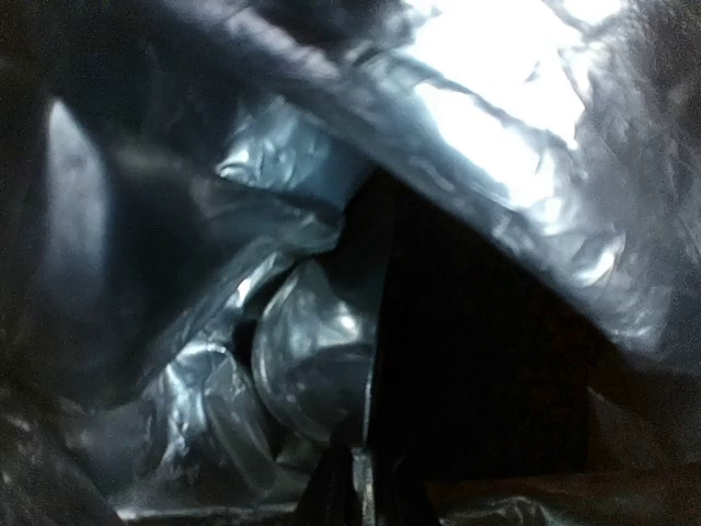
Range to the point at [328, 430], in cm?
Estimated at 8.0 cm.
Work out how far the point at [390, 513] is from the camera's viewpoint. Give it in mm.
Looks like 61 mm.
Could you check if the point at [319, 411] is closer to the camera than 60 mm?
no
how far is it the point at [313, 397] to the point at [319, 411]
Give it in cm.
My estimate is 0.4 cm.
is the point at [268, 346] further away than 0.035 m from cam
yes
